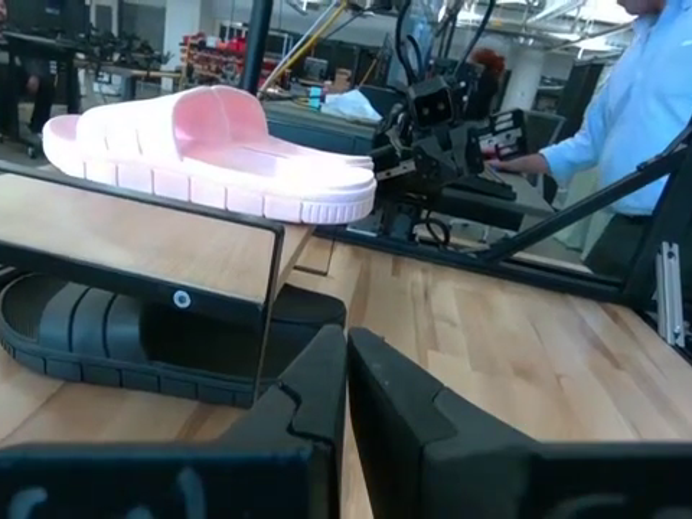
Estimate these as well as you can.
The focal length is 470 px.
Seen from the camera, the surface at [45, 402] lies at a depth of 29.6cm.
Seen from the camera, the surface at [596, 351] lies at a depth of 53.3cm.
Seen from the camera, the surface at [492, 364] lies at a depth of 45.4cm.
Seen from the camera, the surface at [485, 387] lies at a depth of 41.5cm.
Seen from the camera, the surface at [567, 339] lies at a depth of 54.7cm.
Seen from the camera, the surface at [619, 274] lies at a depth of 74.6cm.
